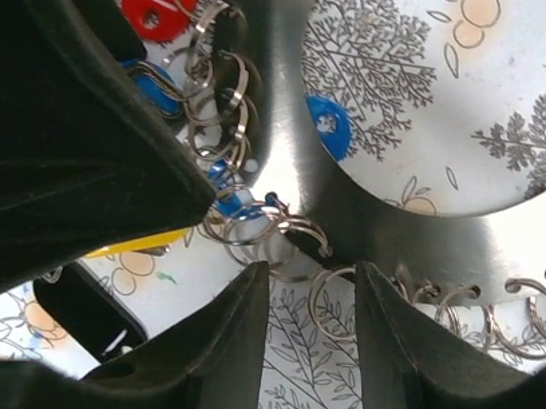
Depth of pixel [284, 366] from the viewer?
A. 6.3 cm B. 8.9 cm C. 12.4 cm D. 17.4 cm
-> D
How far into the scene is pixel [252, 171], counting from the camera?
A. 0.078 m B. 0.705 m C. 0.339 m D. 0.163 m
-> D
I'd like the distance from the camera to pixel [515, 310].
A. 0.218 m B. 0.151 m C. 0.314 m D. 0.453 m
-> B
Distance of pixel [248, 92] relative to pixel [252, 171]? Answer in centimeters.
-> 2.4 cm
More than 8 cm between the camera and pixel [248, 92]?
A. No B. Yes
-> B
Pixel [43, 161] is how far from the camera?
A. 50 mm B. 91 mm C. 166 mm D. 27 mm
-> B
